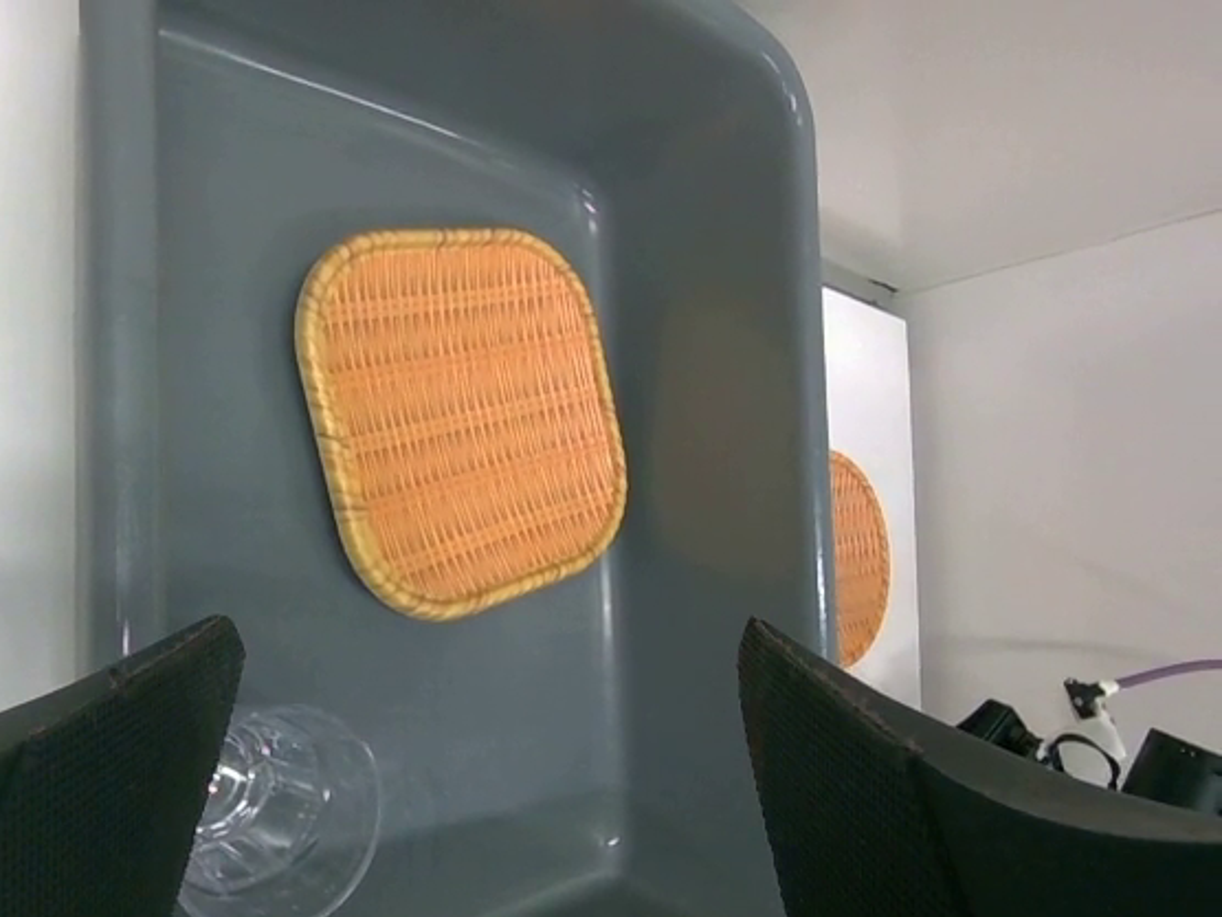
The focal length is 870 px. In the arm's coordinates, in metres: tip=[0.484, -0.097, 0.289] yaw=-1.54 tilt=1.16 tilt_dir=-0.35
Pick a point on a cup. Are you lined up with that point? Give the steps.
Cup: pixel (280, 819)
Spot straight below the gripper: (79, 640)
Offset right in the image ≈ 0.091 m
Offset up in the image ≈ -0.080 m
Image right, in the arm's axes = (cos(yaw), sin(yaw)) = (cos(-1.54), sin(-1.54)) = (0.031, -1.000)
Image up, in the arm's axes = (-sin(yaw), cos(yaw)) = (1.000, 0.031)
Move = offset right × image right + offset up × image up = 0.091 × (0.031, -1.000) + (-0.080) × (1.000, 0.031) = (-0.077, -0.093) m
Goal = tip + move = (0.484, -0.097) + (-0.077, -0.093) = (0.407, -0.190) m
Length of the move = √((-0.077)² + (-0.093)²) = 0.121 m
Lined up (within 0.02 m)? 0.121 ≥ 0.02, so no
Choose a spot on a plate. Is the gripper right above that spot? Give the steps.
Plate: pixel (460, 418)
Spot straight below the gripper: (79, 640)
Offset right in the image ≈ 0.177 m
Offset up in the image ≈ 0.122 m
Image right, in the arm's axes = (cos(yaw), sin(yaw)) = (cos(-1.54), sin(-1.54)) = (0.031, -1.000)
Image up, in the arm's axes = (-sin(yaw), cos(yaw)) = (1.000, 0.031)
Move = offset right × image right + offset up × image up = 0.177 × (0.031, -1.000) + 0.122 × (1.000, 0.031) = (0.127, -0.173) m
Goal = tip + move = (0.484, -0.097) + (0.127, -0.173) = (0.611, -0.270) m
Length of the move = √(0.127² + (-0.173)²) = 0.215 m
Lined up (within 0.02 m)? 0.215 ≥ 0.02, so no
